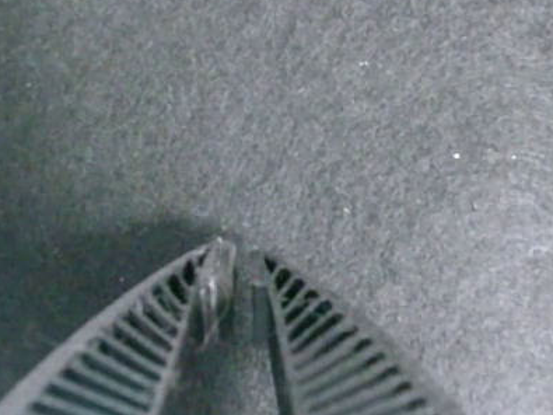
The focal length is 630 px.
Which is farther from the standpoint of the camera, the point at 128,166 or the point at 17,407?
the point at 128,166

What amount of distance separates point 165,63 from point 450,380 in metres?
0.10

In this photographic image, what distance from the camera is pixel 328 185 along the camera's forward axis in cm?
14.4

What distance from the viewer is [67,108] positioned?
0.15 meters

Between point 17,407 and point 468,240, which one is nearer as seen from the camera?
point 17,407

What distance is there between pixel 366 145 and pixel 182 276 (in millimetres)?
52

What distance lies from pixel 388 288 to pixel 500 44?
6.0 cm

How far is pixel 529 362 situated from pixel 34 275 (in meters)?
0.11

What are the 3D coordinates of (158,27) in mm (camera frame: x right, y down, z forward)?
(-28, -43, 148)

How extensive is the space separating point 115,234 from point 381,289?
6.2cm

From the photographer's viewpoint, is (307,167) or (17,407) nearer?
(17,407)

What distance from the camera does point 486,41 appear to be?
143 millimetres

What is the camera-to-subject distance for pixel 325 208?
14.4cm

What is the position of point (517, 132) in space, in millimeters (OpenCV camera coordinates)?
(53, -17, 142)

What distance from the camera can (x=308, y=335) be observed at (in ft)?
0.34

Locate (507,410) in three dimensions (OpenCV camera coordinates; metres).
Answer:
(0.049, 0.042, 0.140)

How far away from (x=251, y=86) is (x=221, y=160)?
1.9cm

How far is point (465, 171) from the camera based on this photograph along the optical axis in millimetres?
142

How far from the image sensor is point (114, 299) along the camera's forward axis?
147 mm

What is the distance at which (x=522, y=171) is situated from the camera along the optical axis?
0.14 metres

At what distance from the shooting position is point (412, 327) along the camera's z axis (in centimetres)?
14.2
